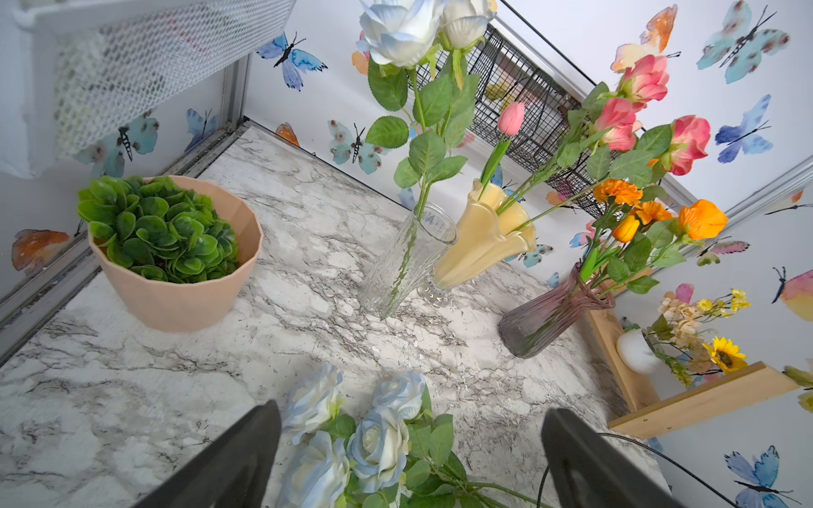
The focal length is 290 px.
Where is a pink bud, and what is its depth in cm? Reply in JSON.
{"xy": [512, 117], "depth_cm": 43.1}
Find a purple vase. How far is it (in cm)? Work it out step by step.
Location: (540, 320)
Endpoints: (507, 347), (590, 289)
Apparent size = √((590 - 507)² + (347 - 289)²) = 101 px
Actual size ≈ 19.9 cm
Depth = focal length × actual size / apparent size = 290 × 19.9 / 101 = 57.1 cm
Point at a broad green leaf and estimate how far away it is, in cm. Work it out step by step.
Location: (388, 89)
Endpoints: (369, 84), (407, 84)
Apparent size = 407 - 369 = 38 px
Actual size ≈ 3.8 cm
Depth = focal length × actual size / apparent size = 290 × 3.8 / 38 = 29.0 cm
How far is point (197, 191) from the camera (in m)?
0.324
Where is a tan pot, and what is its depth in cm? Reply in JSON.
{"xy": [173, 307], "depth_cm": 28.0}
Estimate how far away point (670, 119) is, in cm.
62.9
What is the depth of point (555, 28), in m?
0.530
